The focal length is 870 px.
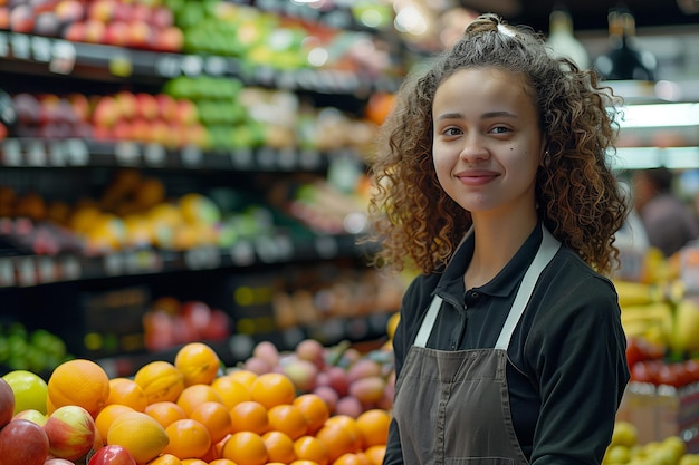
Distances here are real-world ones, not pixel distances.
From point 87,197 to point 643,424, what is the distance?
294 centimetres

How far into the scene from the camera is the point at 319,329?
5105 mm

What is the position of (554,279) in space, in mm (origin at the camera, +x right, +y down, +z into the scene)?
(357, 82, 1523)

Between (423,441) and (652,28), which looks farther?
(652,28)

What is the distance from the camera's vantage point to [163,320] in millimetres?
4379

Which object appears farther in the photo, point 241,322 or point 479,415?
point 241,322

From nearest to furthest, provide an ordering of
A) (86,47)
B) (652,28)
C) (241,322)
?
(86,47), (241,322), (652,28)

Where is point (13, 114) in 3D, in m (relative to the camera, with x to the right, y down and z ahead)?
(-1.44, -0.51, 3.75)

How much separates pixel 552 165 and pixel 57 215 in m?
3.10

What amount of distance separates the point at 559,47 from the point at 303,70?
4.94 ft

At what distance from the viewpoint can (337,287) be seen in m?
5.40

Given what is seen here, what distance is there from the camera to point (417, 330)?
5.81 feet

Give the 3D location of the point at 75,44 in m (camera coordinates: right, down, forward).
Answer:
(-1.22, -0.84, 3.90)

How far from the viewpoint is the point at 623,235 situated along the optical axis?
5602 mm

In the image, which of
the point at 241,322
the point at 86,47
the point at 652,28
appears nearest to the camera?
the point at 86,47

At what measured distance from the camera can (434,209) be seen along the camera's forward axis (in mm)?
1925

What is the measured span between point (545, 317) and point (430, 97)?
0.55 meters

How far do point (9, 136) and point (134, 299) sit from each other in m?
0.93

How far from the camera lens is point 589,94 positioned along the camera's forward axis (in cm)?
170

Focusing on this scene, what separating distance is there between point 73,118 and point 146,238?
2.16 ft

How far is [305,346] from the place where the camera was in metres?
2.49

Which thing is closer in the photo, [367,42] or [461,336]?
[461,336]

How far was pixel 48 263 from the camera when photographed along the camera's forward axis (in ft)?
12.1
